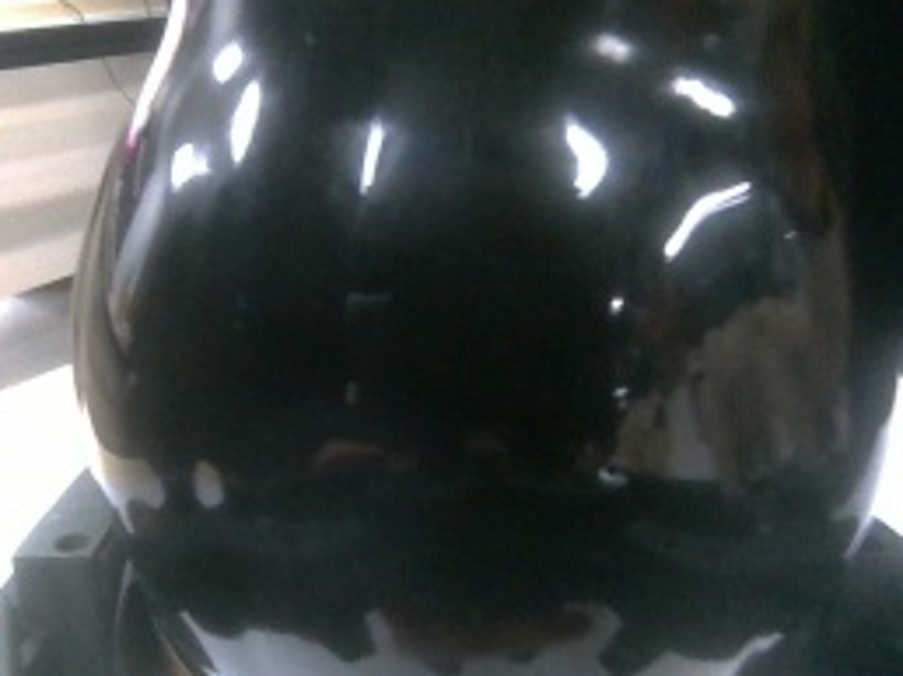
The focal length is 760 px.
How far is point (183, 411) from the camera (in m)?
0.054
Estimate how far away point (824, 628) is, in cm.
7.1
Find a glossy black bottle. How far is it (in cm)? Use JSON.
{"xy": [488, 348], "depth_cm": 4.7}
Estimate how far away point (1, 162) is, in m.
1.423
